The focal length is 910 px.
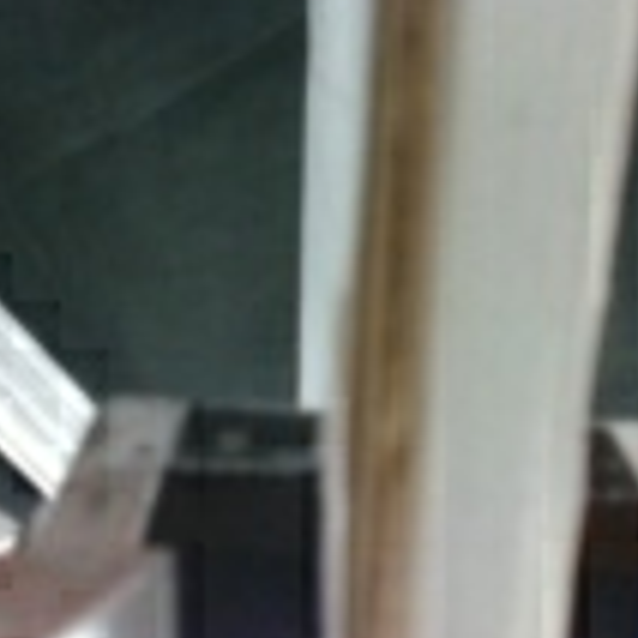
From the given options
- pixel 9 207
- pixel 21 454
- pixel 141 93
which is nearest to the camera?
pixel 21 454

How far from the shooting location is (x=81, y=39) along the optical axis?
1.977 ft

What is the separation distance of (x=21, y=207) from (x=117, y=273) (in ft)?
0.273

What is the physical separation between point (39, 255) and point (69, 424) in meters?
0.212

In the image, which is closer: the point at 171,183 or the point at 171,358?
the point at 171,183

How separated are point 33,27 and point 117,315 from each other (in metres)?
0.231

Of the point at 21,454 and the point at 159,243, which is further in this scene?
the point at 159,243

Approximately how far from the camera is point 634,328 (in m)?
0.632

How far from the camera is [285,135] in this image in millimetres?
613

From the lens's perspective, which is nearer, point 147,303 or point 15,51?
point 15,51

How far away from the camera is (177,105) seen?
2.025ft

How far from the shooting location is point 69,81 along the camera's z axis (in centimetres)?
62.3

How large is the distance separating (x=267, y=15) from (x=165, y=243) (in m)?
0.197

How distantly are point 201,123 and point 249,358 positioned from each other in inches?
8.01

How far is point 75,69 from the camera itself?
618 millimetres

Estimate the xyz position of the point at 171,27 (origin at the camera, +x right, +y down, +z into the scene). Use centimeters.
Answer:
(-9.1, -18.1, 58.4)

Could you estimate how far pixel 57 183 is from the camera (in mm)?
678

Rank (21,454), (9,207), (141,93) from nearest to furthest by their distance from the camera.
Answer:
(21,454) < (141,93) < (9,207)

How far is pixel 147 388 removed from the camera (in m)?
0.789

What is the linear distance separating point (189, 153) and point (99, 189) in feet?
0.265

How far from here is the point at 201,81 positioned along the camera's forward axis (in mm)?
602

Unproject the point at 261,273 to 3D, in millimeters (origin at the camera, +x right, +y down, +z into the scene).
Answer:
(-43, -34, 688)

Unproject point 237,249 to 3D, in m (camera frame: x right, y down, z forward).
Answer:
(-0.060, -0.051, 0.679)
